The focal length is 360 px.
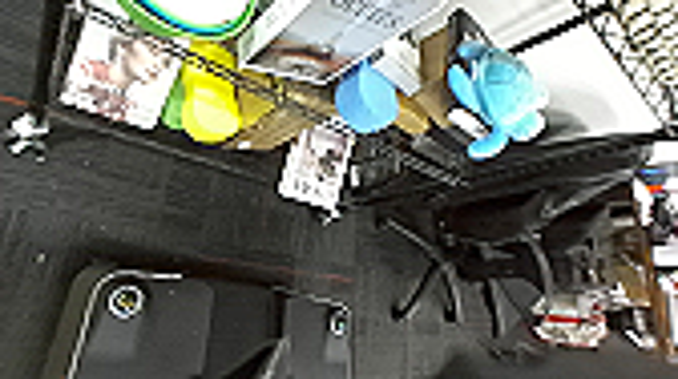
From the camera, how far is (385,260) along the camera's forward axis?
0.780 metres

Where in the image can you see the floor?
[183, 223]
